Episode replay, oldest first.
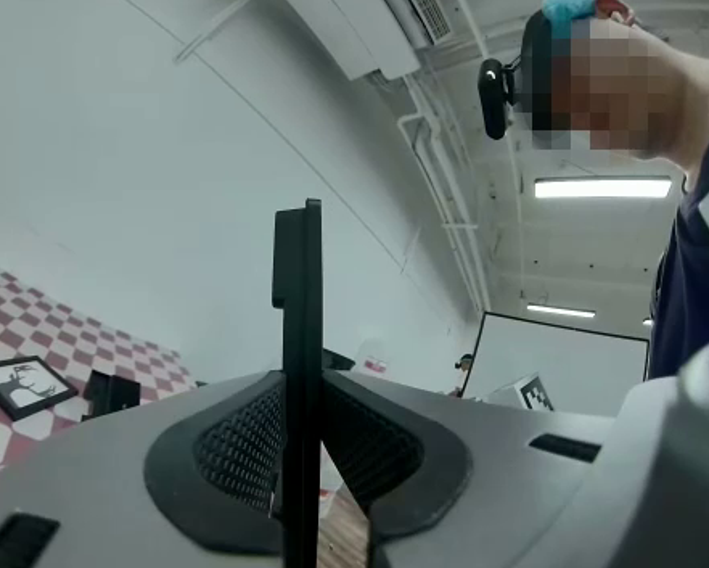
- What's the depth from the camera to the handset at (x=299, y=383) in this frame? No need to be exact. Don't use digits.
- Eleven centimetres.
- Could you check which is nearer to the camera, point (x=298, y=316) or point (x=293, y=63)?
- Point (x=298, y=316).
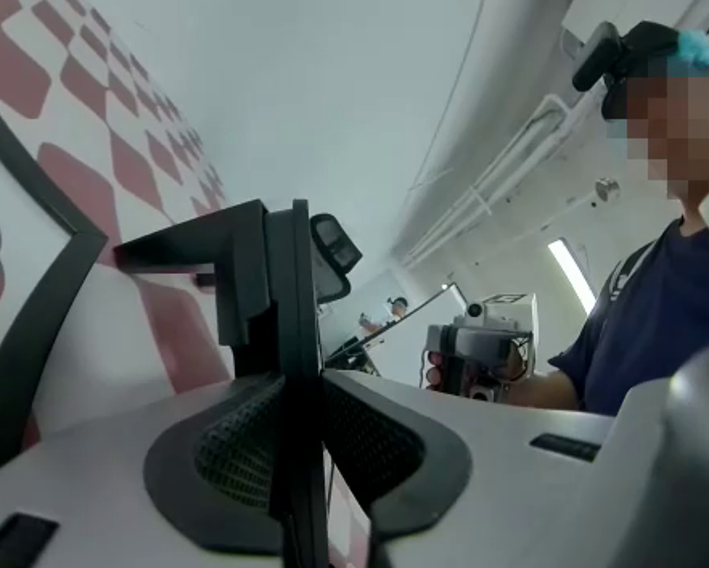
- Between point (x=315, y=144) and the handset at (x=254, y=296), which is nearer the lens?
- The handset at (x=254, y=296).
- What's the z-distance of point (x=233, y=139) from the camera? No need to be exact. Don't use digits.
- Sixty-eight centimetres.
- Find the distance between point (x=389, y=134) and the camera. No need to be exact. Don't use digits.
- One hundred twenty-seven centimetres.
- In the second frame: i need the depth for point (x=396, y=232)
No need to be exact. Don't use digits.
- Three hundred seventy-seven centimetres.
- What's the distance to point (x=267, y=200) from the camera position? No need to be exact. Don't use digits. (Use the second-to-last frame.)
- One hundred twenty-eight centimetres.
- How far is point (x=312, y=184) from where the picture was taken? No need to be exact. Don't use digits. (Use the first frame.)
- One hundred fifty-three centimetres.
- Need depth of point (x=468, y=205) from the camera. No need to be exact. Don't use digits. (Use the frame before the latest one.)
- Two hundred thirty centimetres.
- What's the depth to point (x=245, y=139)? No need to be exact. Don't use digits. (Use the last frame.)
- Seventy-one centimetres.
